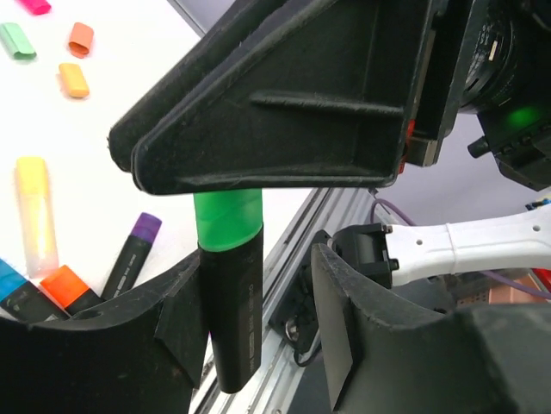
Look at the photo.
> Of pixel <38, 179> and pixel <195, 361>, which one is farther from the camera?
pixel <38, 179>
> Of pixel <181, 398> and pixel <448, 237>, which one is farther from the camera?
pixel <448, 237>
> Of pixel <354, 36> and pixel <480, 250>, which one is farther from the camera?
pixel <480, 250>
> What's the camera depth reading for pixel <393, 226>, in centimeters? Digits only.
40.5
